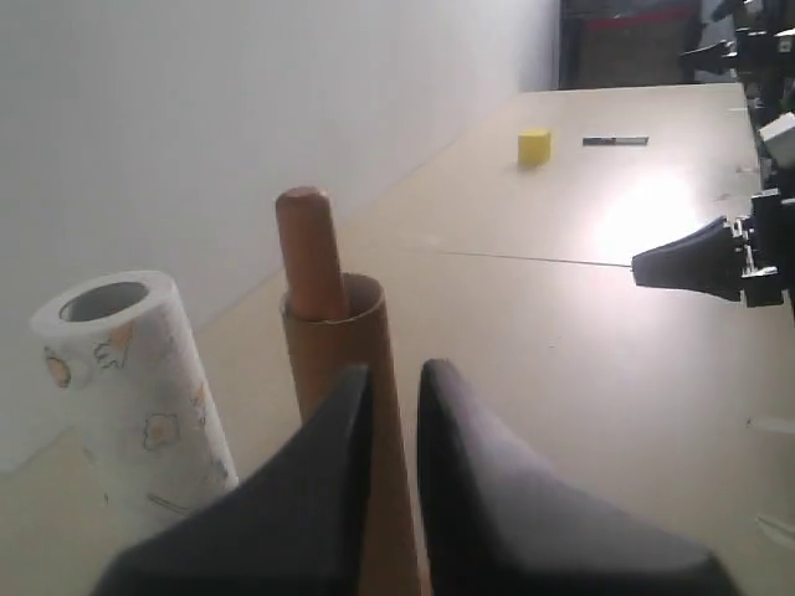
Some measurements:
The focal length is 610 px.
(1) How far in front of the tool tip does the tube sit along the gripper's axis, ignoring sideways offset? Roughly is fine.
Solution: 6 inches
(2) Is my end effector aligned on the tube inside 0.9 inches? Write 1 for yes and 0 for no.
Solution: 0
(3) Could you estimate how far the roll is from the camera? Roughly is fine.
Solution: 14 inches
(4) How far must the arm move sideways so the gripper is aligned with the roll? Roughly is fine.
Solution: left 6 inches
